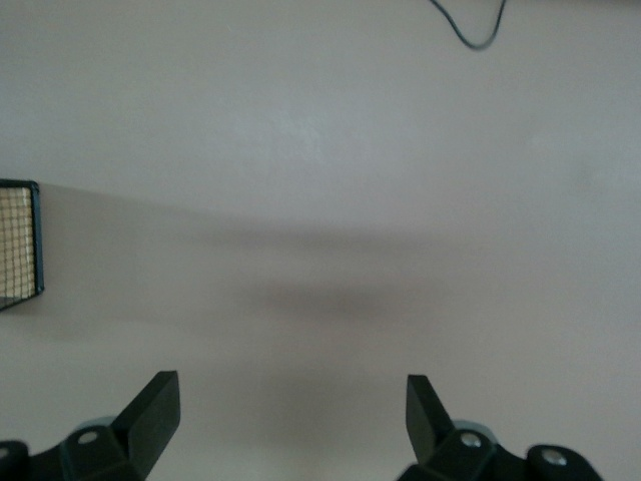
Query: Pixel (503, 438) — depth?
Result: That's 60.4 cm.
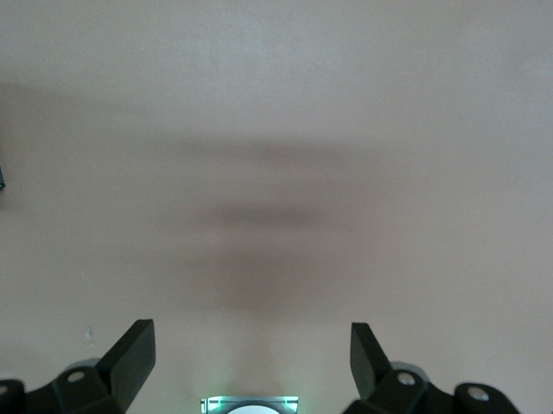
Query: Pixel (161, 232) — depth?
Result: That's 54.0 cm.
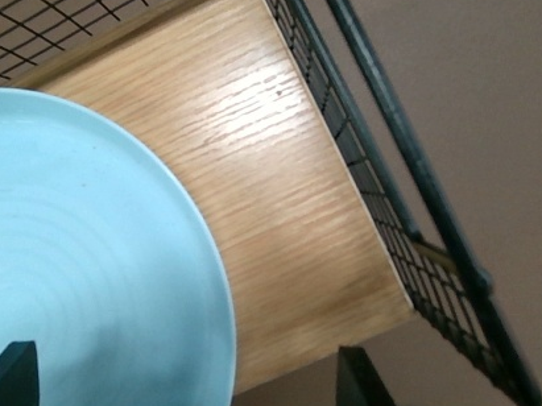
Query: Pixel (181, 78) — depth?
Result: That's 19.8 cm.
